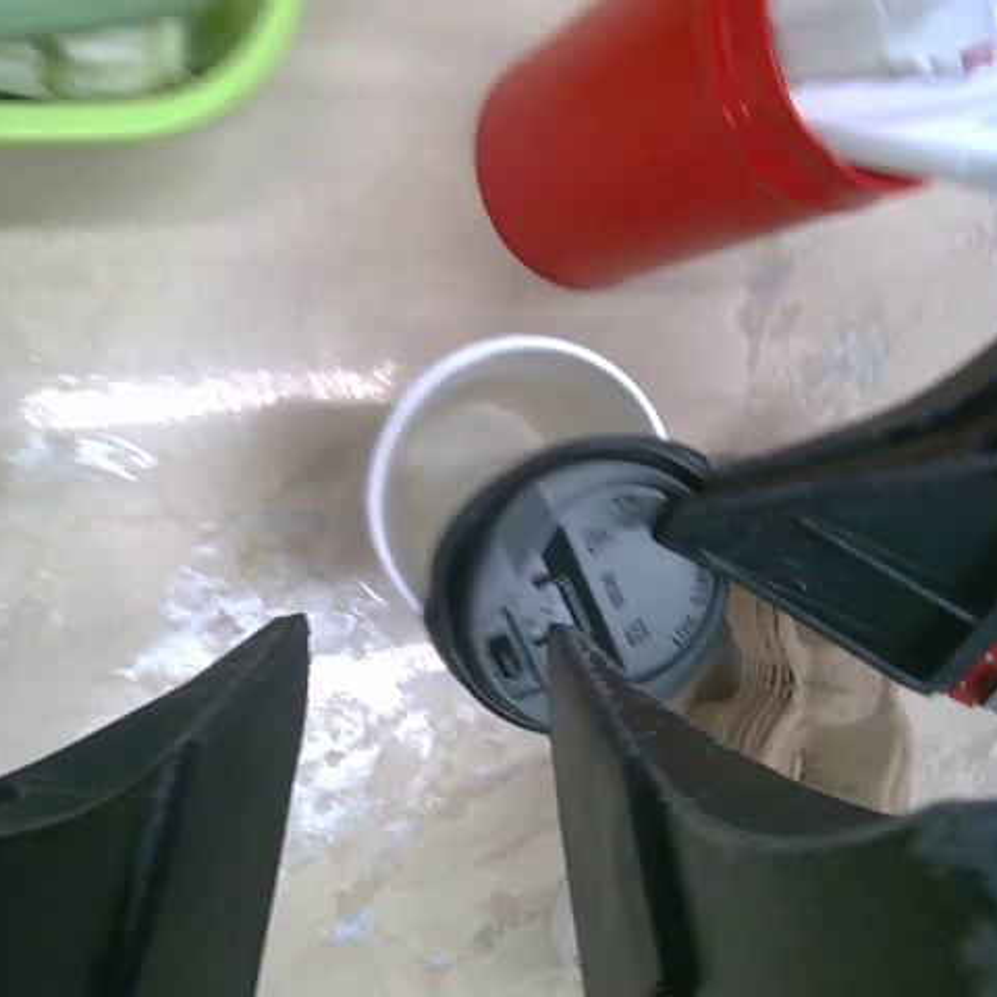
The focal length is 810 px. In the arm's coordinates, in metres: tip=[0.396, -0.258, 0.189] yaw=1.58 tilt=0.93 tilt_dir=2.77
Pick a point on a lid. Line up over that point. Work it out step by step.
Lid: at (551, 549)
Where the gripper would land: (234, 567)
Gap right in the image ≈ 0.060 m
Gap up in the image ≈ 0.012 m
Image right, in the arm's axes = (cos(yaw), sin(yaw)) = (cos(1.58), sin(1.58)) = (-0.009, 1.000)
Image up, in the arm's axes = (-sin(yaw), cos(yaw)) = (-1.000, -0.009)
Move = gap right * image right + gap up * image up = 0.060 * (-0.009, 1.000) + 0.012 * (-1.000, -0.009) = (-0.013, 0.060) m
New position = tip + move = (0.396, -0.258) + (-0.013, 0.060) = (0.383, -0.198) m
Distance to move = sqrt((-0.013)^2 + 0.060^2) = 0.061 m
Lined up before the move (within 0.02 m)? 0.061 >= 0.02, so no
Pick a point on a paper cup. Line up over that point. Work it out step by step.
Paper cup: at (501, 399)
Where the gripper would land: (234, 567)
Gap right in the image ≈ 0.063 m
Gap up in the image ≈ 0.056 m
Image right, in the arm's axes = (cos(yaw), sin(yaw)) = (cos(1.58), sin(1.58)) = (-0.009, 1.000)
Image up, in the arm's axes = (-sin(yaw), cos(yaw)) = (-1.000, -0.009)
Move = gap right * image right + gap up * image up = 0.063 * (-0.009, 1.000) + 0.056 * (-1.000, -0.009) = (-0.057, 0.062) m
New position = tip + move = (0.396, -0.258) + (-0.057, 0.062) = (0.339, -0.196) m
Distance to move = sqrt((-0.057)^2 + 0.062^2) = 0.084 m
Lined up before the move (within 0.02 m)? 0.084 >= 0.02, so no
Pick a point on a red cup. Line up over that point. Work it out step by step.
Red cup: at (644, 144)
Where the gripper would land: (234, 567)
Gap right in the image ≈ 0.108 m
Gap up in the image ≈ 0.141 m
Image right, in the arm's axes = (cos(yaw), sin(yaw)) = (cos(1.58), sin(1.58)) = (-0.009, 1.000)
Image up, in the arm's axes = (-sin(yaw), cos(yaw)) = (-1.000, -0.009)
Move = gap right * image right + gap up * image up = 0.108 * (-0.009, 1.000) + 0.141 * (-1.000, -0.009) = (-0.142, 0.107) m
New position = tip + move = (0.396, -0.258) + (-0.142, 0.107) = (0.254, -0.151) m
Distance to move = sqrt((-0.142)^2 + 0.107^2) = 0.178 m
Lined up before the move (within 0.02 m)? 0.178 >= 0.02, so no
